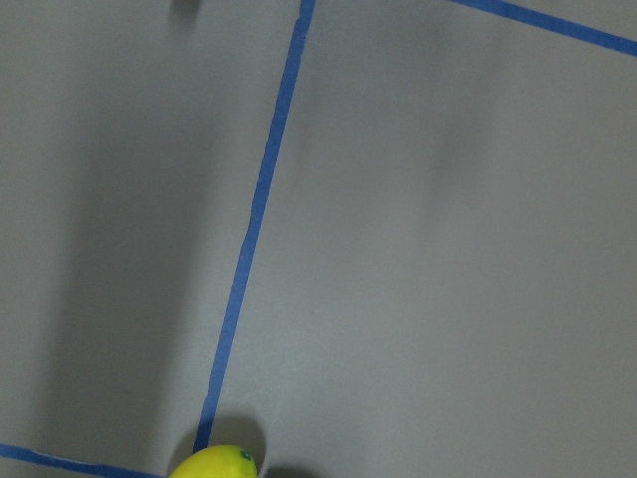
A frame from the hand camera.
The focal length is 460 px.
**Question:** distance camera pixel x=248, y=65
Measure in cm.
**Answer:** Around 31.7 centimeters.

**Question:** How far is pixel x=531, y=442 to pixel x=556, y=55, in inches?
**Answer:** The distance is about 11.5 inches.

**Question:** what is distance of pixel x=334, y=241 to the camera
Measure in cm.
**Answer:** That's 33.3 centimeters.

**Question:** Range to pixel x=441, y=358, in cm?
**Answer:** It's about 34.7 centimeters away.

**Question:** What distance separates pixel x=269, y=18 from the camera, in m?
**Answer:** Maybe 0.314 meters.

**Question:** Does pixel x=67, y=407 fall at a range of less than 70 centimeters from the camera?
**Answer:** Yes.

